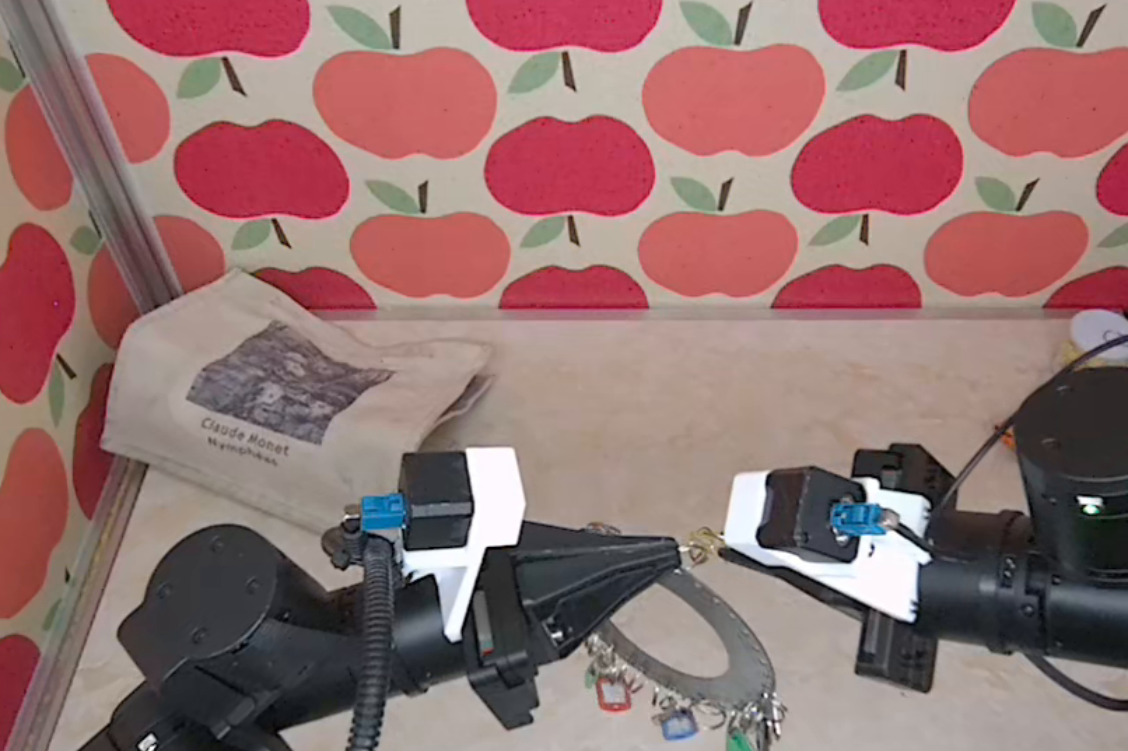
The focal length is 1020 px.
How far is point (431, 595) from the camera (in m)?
0.465
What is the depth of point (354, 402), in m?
1.058
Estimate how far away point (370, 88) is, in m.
1.058
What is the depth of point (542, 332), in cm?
122.0
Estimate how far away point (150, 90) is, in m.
1.055
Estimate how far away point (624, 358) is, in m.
1.208
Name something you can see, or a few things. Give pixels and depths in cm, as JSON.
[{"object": "printed canvas tote bag", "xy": [214, 381], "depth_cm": 106.5}, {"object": "left aluminium corner post", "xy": [38, 24], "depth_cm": 96.9}]
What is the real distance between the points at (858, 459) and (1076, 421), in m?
0.114
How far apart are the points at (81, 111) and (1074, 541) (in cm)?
103.8
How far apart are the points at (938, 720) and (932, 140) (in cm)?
60.3
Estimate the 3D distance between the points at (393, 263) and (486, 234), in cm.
12.2
